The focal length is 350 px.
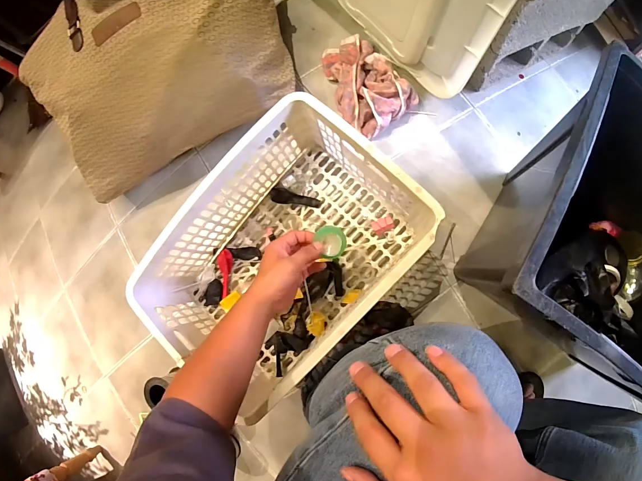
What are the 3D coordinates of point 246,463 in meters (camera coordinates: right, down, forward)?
(-0.195, 0.532, 0.701)

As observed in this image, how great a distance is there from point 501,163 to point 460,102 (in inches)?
6.62

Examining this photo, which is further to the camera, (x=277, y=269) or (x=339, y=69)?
(x=339, y=69)

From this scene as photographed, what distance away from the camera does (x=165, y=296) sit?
2.106ft

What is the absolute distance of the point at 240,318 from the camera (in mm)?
440

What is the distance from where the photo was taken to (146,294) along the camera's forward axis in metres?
0.59

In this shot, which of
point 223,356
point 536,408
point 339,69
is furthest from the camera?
point 339,69

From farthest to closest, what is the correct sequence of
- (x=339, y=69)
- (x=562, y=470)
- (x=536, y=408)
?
(x=339, y=69), (x=536, y=408), (x=562, y=470)

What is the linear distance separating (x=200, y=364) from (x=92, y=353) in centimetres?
69.6

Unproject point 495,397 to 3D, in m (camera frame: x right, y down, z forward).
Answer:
(0.129, 0.115, 0.214)

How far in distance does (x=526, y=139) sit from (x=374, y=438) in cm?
73.7

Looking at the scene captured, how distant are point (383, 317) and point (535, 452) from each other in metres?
0.41

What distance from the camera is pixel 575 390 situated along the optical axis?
0.55 m

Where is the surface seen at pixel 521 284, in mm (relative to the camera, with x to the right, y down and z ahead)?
(162, 32, 245)

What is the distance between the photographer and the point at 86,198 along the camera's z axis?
0.86 m

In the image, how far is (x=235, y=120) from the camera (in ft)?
2.25

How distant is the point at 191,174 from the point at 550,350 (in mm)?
933

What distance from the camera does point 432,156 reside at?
27.46 inches

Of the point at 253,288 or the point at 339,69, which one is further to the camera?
the point at 339,69

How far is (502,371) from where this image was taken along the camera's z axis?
23.3cm

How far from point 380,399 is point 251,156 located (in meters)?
0.46

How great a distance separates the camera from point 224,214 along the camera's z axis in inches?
25.40
